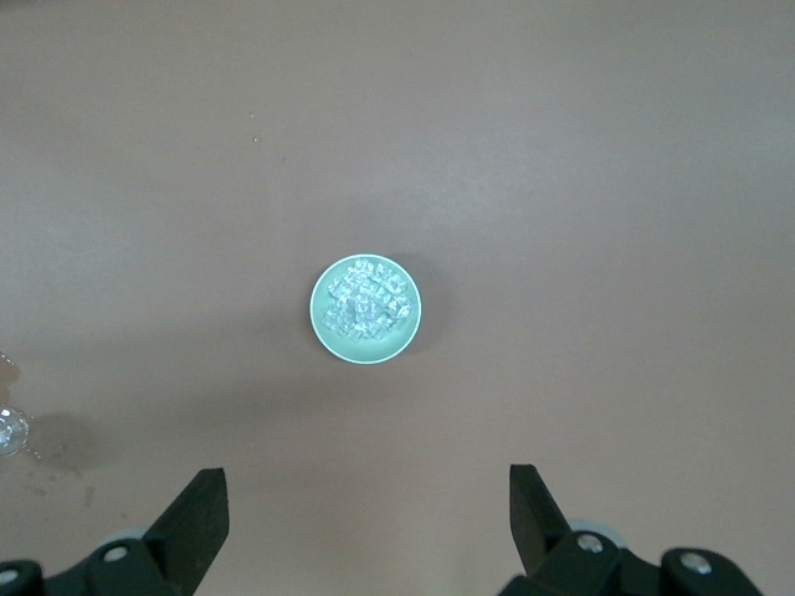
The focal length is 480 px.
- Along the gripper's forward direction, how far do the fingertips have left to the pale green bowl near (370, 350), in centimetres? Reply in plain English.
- The pale green bowl near (370, 350) lies ahead of the gripper tips, along the gripper axis, by 44.2 cm.
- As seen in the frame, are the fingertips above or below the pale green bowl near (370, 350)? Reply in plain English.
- The fingertips appear below the pale green bowl near (370, 350) in the frame.
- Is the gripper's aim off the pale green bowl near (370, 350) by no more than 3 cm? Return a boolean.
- false
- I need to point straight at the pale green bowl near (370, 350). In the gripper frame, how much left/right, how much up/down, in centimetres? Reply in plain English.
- The alignment correction needed for the pale green bowl near (370, 350) in the end effector's frame is 2.2 cm left and 5.6 cm down.
